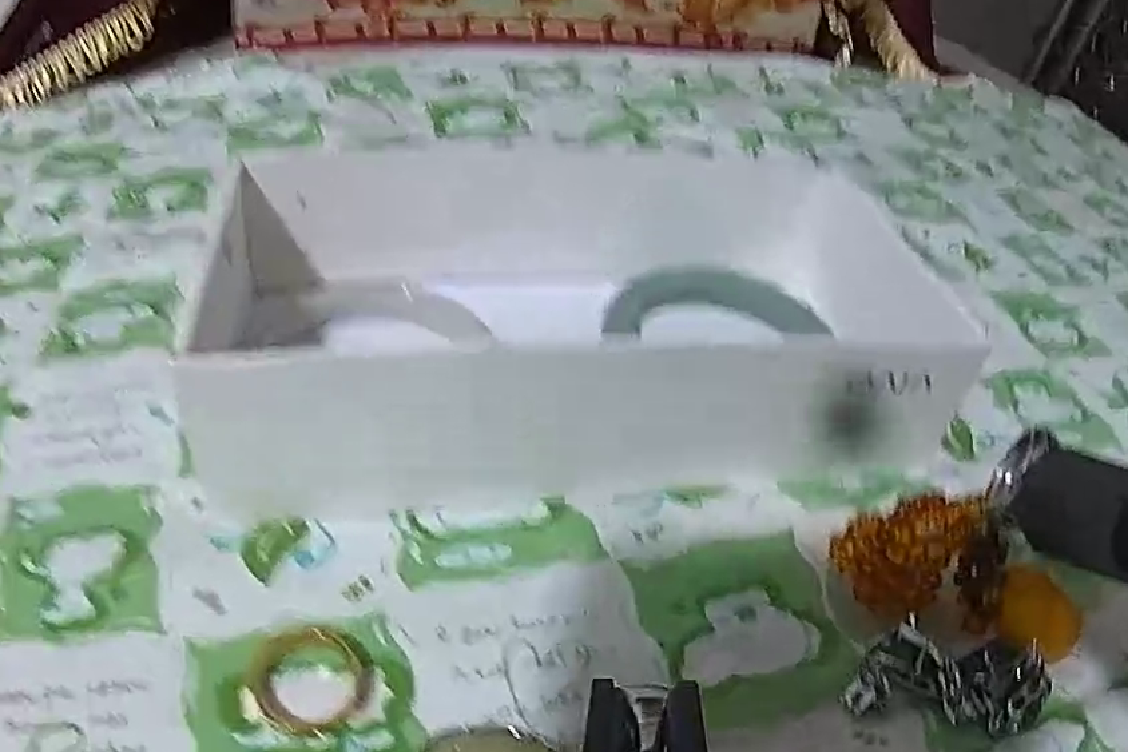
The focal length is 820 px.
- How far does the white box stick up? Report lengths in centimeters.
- 4.2 cm.
